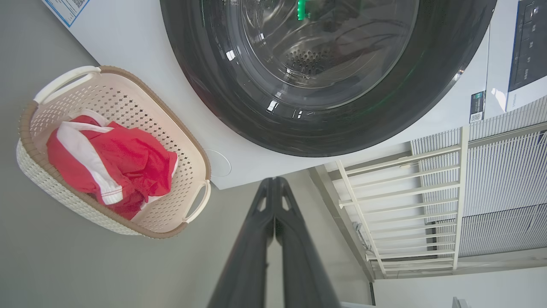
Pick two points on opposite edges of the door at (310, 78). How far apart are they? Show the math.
Actual size ≈ 46.1 cm
Endpoints: (186, 78), (459, 78)
Apparent size = 459 − 186 = 273 px
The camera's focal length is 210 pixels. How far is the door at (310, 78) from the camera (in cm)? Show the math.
Distance from the camera = focal length × actual size / apparent size = 210 × 46.1 / 273 = 35.5 cm
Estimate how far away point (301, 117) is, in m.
0.43
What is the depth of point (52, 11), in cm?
37.2
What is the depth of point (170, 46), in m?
0.39
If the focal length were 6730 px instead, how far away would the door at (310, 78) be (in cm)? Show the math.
Distance from the camera = focal length × actual size / apparent size = 6730 × 46.1 / 273 = 1136.5 cm
